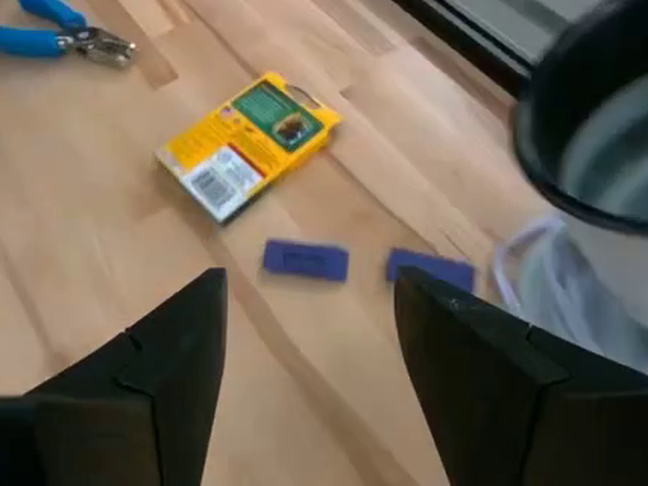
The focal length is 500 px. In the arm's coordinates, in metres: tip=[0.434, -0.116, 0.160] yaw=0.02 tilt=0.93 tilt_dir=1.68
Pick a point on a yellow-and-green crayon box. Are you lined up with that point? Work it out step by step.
Yellow-and-green crayon box: at (248, 145)
Going straight down, the gripper lands at: (330, 423)
Offset right in the image ≈ -0.047 m
Offset up in the image ≈ 0.173 m
Image right, in the arm's axes = (cos(yaw), sin(yaw)) = (cos(0.02), sin(0.02)) = (1.000, 0.020)
Image up, in the arm's axes = (-sin(yaw), cos(yaw)) = (-0.020, 1.000)
Move = offset right · image right + offset up · image up = -0.047 · (1.000, 0.020) + 0.173 · (-0.020, 1.000) = (-0.050, 0.172) m
Goal = tip + move = (0.434, -0.116) + (-0.050, 0.172) = (0.384, 0.056) m
Length of the move = √((-0.050)² + 0.172²) = 0.179 m
Lined up (within 0.02 m)? 0.179 ≥ 0.02, so no
